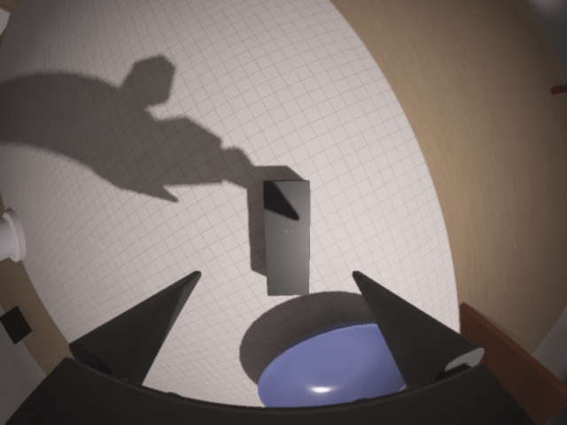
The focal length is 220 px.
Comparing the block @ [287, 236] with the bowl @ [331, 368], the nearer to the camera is the block.
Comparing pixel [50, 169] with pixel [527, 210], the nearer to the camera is pixel [50, 169].
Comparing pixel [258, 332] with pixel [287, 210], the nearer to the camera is pixel [287, 210].
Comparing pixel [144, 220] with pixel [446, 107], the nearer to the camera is pixel [144, 220].
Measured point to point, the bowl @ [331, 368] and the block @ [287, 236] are 0.19 m apart.
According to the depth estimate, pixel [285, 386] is 0.21 m from the camera.
